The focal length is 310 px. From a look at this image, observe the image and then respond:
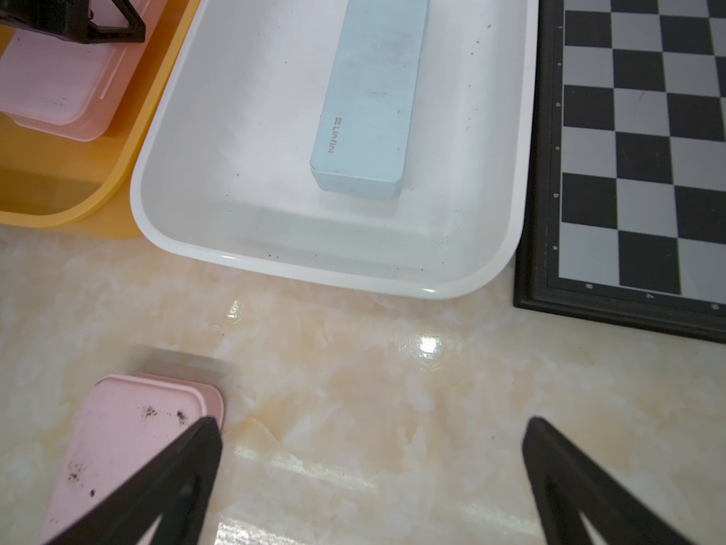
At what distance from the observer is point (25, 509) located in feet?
0.776

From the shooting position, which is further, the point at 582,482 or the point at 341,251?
the point at 341,251

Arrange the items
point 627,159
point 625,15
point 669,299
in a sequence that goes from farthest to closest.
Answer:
point 625,15 → point 627,159 → point 669,299

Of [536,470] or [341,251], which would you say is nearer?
[536,470]

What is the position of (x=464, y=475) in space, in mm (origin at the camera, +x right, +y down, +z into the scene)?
(68, 126, 210)

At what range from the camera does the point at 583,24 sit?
243 millimetres

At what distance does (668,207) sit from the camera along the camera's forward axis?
20.0 cm

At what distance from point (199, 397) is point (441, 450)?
0.549 feet

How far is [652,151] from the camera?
21.0 cm

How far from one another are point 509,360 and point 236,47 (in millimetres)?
334

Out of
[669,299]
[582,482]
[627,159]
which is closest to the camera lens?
[582,482]

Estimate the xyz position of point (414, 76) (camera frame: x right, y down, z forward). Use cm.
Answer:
(3.8, -13.4, 22.3)

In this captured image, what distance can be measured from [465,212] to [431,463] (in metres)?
0.175

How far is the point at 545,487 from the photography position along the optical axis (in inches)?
3.41

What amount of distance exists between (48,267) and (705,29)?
0.578 m

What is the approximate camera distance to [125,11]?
0.223 m

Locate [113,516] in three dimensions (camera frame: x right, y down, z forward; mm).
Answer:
(-50, 46, 66)

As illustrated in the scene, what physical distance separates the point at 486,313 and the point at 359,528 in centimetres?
16.1

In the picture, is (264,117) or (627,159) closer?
(627,159)

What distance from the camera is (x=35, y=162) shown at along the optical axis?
31.5 centimetres

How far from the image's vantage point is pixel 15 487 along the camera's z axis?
0.793 ft

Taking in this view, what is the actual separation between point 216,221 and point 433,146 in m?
0.197

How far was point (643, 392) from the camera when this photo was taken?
0.209 m
